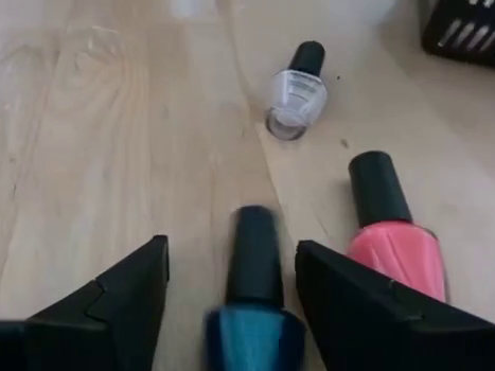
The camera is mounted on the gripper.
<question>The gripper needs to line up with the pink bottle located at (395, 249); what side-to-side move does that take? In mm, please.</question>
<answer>Right 47 mm.</answer>
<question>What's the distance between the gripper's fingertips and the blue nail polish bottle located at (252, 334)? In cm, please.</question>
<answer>2.9 cm.</answer>
